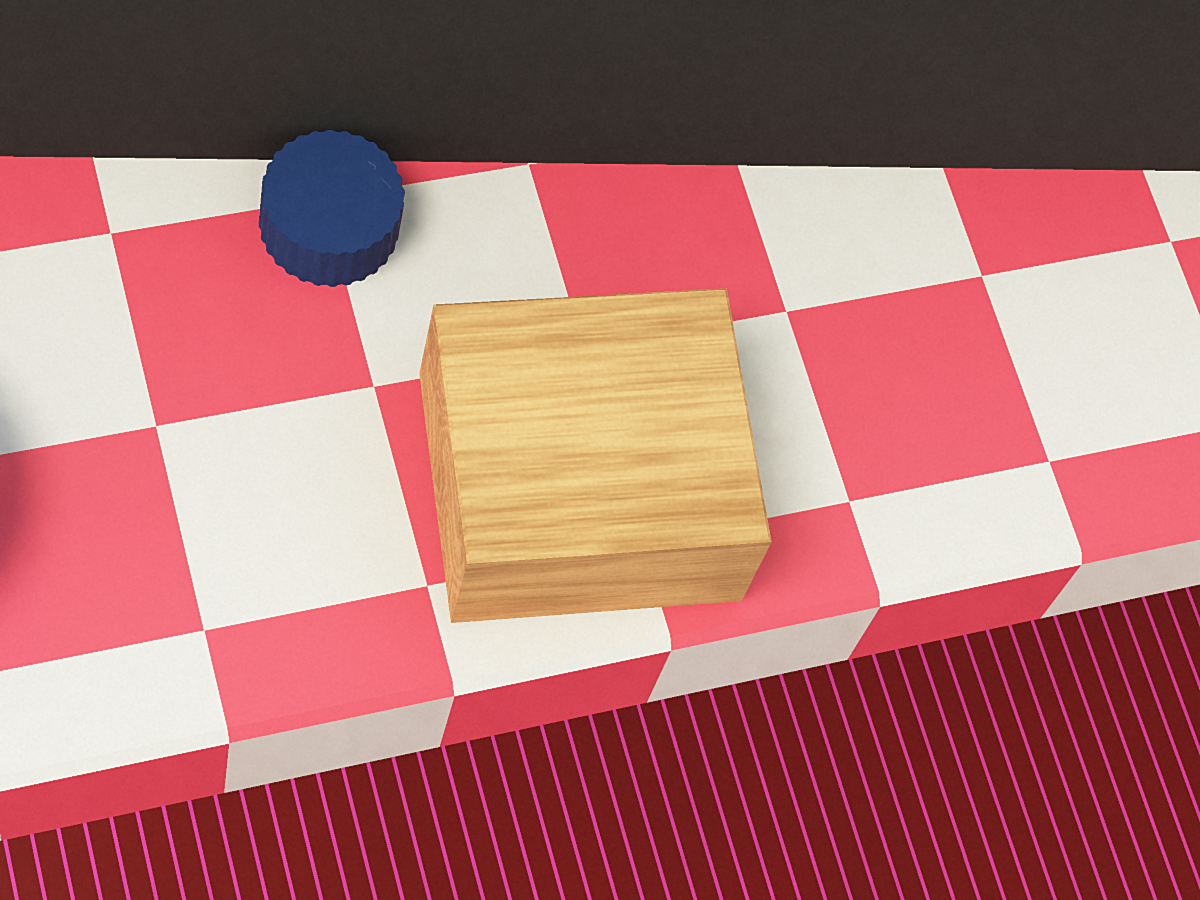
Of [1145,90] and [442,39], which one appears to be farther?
[1145,90]

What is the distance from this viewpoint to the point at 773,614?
19.99 inches

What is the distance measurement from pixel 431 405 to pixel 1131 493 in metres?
0.128

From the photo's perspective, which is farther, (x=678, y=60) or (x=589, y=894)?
(x=589, y=894)

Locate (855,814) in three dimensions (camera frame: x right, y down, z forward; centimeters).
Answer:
(12.1, 17.3, 138.5)

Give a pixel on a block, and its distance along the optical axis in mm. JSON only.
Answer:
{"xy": [591, 454], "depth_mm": 485}

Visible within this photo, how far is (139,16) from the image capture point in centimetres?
48.6

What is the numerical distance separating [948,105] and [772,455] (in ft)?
0.237

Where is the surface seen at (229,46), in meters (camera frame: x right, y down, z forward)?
(-0.063, -0.068, 0.496)

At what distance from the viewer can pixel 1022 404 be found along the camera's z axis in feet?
1.748

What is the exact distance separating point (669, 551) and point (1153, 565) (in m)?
0.105

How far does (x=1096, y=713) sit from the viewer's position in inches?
56.11

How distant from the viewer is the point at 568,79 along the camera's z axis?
1.685 ft

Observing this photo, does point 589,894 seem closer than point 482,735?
No

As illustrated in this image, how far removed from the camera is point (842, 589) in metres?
0.512

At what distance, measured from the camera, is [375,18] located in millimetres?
492

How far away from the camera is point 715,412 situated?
49.2 centimetres

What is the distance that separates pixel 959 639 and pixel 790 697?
0.092m
